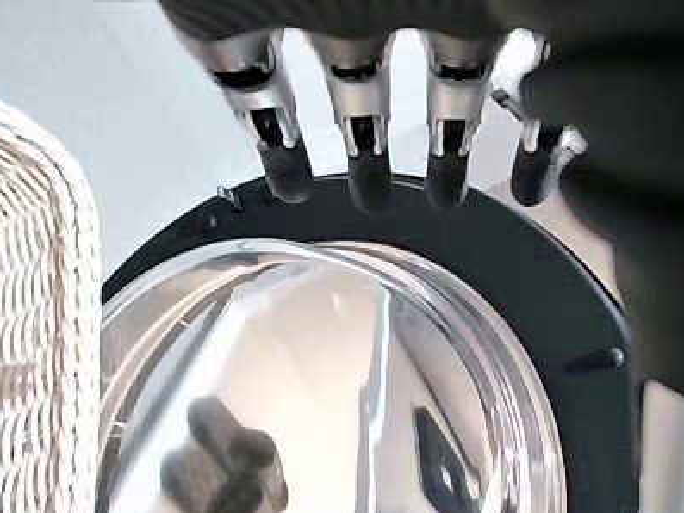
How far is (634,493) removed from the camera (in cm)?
24.3

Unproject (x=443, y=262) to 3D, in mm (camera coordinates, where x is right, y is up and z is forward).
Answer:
(63, -4, 332)

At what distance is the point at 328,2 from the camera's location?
0.08 meters

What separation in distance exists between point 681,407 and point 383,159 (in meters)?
0.12

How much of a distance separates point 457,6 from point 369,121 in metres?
0.08

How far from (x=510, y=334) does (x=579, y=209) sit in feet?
0.84

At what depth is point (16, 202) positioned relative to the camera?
0.29 metres

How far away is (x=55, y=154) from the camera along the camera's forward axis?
0.945ft

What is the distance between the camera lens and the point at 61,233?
0.28m

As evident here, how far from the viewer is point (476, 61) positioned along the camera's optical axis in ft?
0.40

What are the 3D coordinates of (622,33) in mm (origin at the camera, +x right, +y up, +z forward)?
(25, 20, 51)

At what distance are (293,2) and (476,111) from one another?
0.08 metres

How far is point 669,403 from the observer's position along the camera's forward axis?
0.06 metres

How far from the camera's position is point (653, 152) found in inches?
2.11

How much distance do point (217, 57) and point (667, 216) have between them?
0.273ft

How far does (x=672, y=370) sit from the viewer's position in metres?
0.06

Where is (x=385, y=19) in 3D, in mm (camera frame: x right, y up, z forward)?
(6, 32, 81)

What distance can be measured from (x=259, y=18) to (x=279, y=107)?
0.06 m
